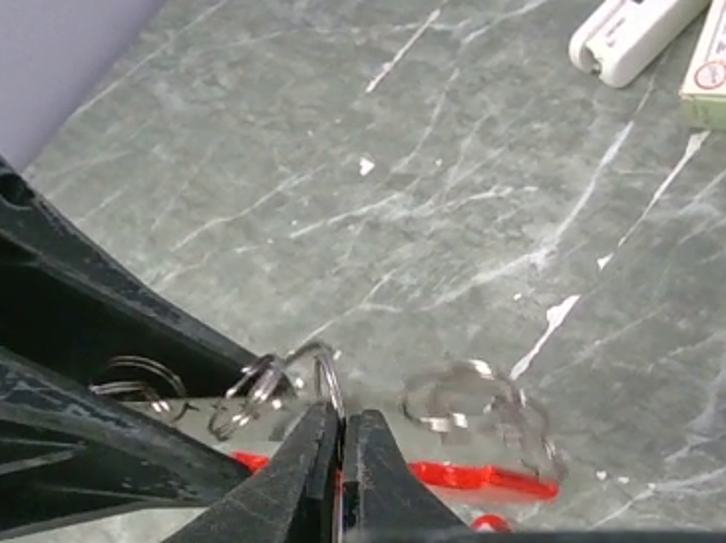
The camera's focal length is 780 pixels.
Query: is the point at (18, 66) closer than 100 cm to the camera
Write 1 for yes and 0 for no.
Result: 1
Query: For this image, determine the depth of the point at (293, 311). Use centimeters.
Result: 50.6 cm.
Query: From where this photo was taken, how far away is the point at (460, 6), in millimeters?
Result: 563 mm.
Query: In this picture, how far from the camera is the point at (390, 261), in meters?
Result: 0.488 m.
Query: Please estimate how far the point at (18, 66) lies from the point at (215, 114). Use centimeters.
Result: 20.7 cm.
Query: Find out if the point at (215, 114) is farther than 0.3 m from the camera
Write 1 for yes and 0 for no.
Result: 1
